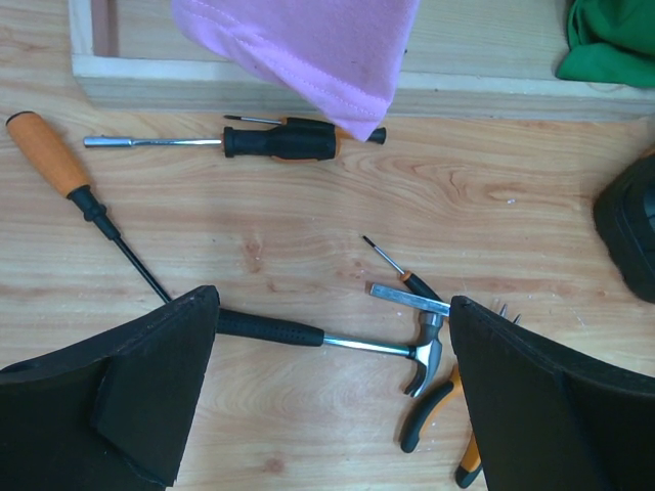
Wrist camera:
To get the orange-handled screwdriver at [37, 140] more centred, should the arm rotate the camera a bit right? no
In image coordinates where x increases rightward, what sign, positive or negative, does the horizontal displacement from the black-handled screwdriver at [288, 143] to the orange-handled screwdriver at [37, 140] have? negative
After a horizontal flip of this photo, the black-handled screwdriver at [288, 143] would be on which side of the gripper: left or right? right
